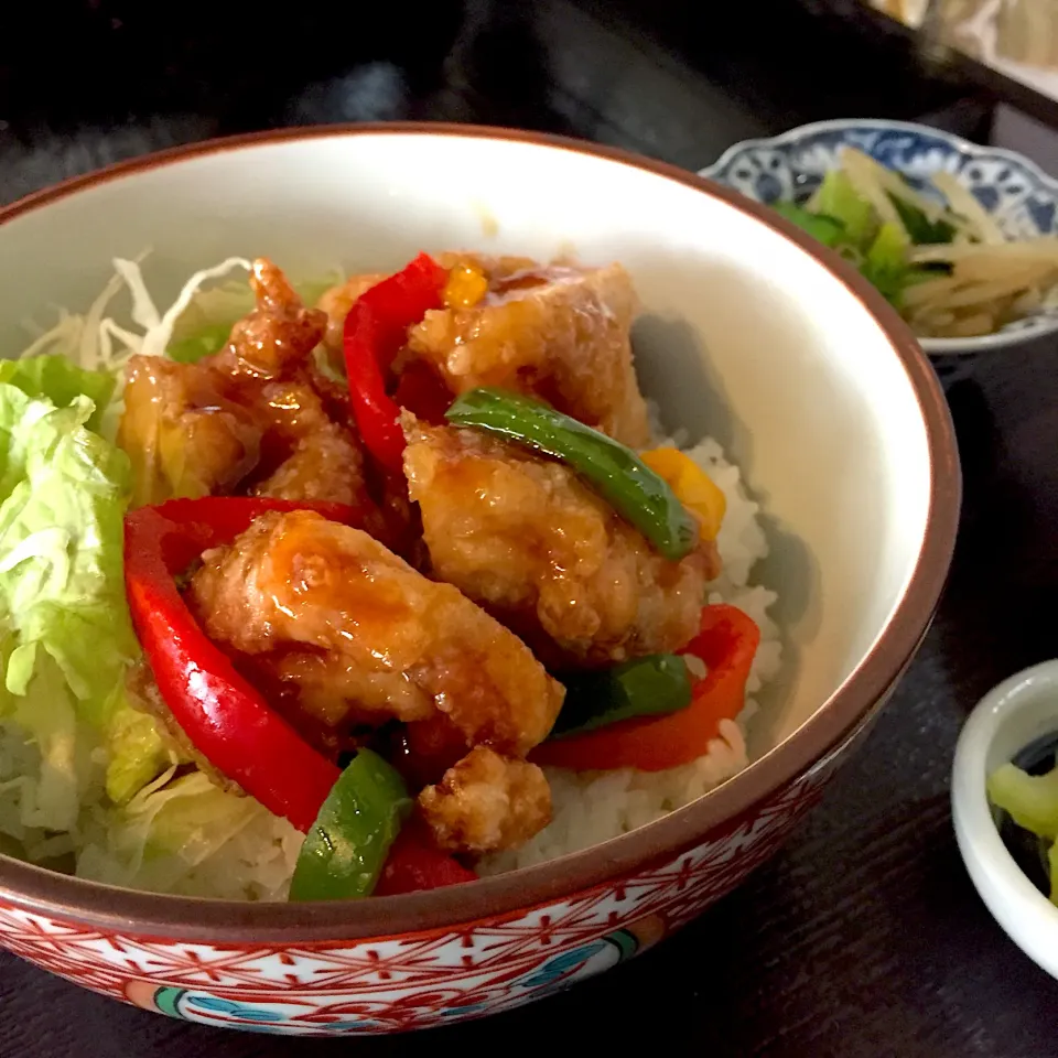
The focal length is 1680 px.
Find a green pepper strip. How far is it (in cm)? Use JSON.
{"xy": [586, 462], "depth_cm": 24.8}
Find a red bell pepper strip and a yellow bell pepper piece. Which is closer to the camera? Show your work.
Red bell pepper strip: at (217, 678), depth ≈ 22.8 cm
Yellow bell pepper piece: at (690, 486), depth ≈ 27.1 cm
Comparison: 22.8 < 27.1
Closer to the camera: red bell pepper strip
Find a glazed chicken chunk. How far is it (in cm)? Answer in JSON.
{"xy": [388, 657], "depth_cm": 22.5}
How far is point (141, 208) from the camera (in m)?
0.304
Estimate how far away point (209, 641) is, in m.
0.234
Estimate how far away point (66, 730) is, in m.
0.248
